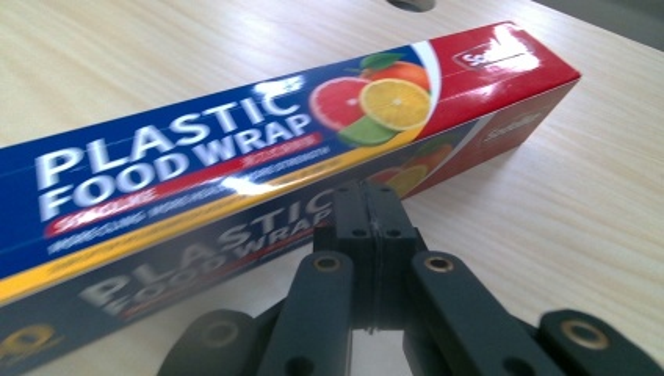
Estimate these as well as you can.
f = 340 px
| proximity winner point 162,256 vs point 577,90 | point 162,256 |
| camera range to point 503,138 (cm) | 17.9 |
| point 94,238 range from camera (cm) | 9.1 |
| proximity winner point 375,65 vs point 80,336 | point 80,336 |
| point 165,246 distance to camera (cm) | 9.8 |
